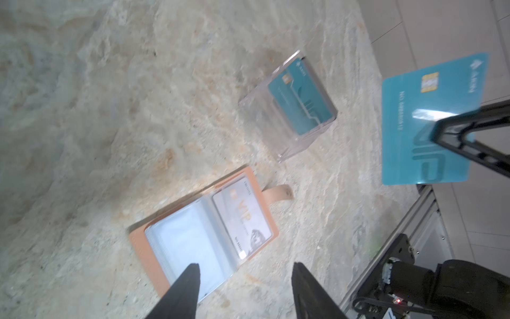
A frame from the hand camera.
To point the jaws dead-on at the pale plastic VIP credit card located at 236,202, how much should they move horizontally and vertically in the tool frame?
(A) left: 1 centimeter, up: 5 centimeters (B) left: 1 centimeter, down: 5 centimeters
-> (B)
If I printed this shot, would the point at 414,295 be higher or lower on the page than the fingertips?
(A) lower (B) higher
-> (A)
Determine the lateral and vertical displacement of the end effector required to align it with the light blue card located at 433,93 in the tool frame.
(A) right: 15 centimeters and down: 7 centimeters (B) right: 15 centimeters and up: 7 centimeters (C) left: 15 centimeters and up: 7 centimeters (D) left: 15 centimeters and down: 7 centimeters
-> (B)
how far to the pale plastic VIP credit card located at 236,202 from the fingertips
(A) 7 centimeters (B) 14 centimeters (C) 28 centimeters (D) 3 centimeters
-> (B)
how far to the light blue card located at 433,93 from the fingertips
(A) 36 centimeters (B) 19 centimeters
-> (B)
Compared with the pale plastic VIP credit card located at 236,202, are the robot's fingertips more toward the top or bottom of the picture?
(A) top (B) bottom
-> (B)
